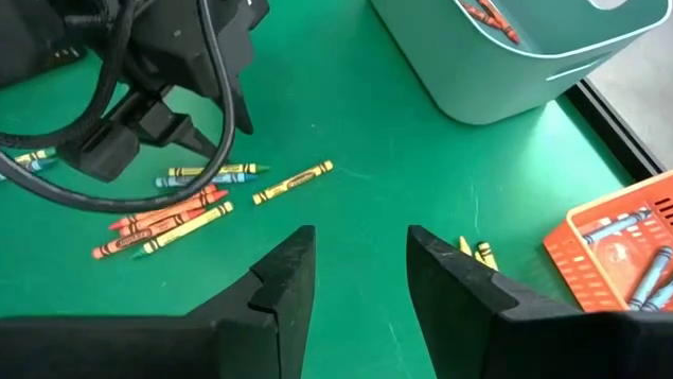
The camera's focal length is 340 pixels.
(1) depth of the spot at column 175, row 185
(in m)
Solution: 0.306 m
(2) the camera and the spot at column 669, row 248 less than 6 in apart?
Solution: No
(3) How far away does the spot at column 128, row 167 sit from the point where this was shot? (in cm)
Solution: 31.2 cm
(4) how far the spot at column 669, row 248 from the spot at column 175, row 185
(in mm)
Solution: 451 mm
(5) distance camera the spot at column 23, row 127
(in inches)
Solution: 12.6 in
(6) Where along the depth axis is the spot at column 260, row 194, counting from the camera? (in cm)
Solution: 30.7 cm
